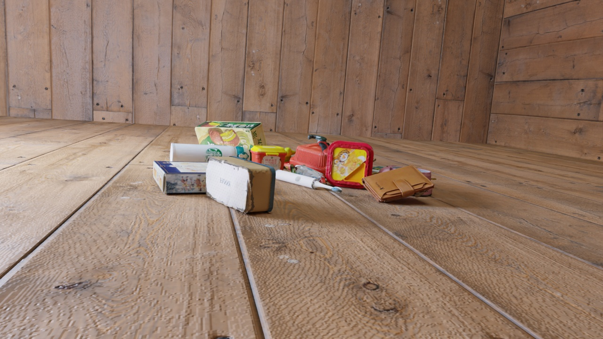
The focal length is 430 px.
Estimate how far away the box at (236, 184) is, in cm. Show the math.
Edges: (205, 184), (275, 184)
True span across the view ≈ 13.1 cm
Span in pixels = 275 − 205 = 70 px
Depth = focal length × true span / span in pixels = 430 × 13.1 / 70 = 80.5 cm
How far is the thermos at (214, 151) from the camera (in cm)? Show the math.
Edges: (170, 152), (249, 154)
True span across the view ≈ 23.0 cm
Span in pixels = √((249 − 170)² + (154 − 152)²) = 79 px
Depth = focal length × true span / span in pixels = 430 × 23.0 / 79 = 125.2 cm
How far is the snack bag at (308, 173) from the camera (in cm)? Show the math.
Edges: (290, 165), (325, 178)
True span across the view ≈ 9.4 cm
Span in pixels = √((325 − 290)² + (178 − 165)²) = 37 px
Depth = focal length × true span / span in pixels = 430 × 9.4 / 37 = 109.2 cm
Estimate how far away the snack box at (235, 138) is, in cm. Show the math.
Edges: (197, 139), (266, 141)
True span across the view ≈ 21.8 cm
Span in pixels = √((266 − 197)² + (141 − 139)²) = 69 px
Depth = focal length × true span / span in pixels = 430 × 21.8 / 69 = 135.9 cm
